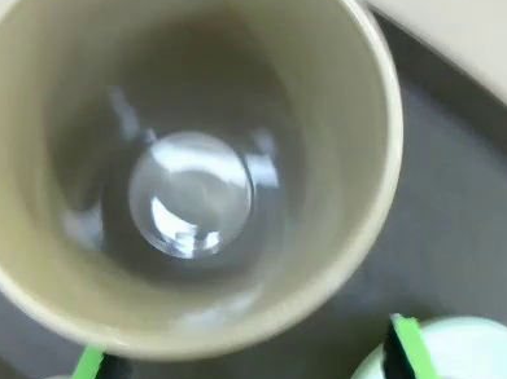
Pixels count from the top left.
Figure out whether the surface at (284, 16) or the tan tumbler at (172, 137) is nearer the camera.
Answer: Going with the surface at (284, 16).
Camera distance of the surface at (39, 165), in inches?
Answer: Estimated at 4.8 in.
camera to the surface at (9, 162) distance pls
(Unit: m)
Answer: It's roughly 0.102 m from the lens.
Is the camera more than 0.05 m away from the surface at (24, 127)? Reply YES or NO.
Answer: YES.
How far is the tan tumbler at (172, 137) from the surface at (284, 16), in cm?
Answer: Approximately 13.2 cm.
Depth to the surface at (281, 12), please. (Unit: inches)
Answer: Its depth is about 4.2 in.
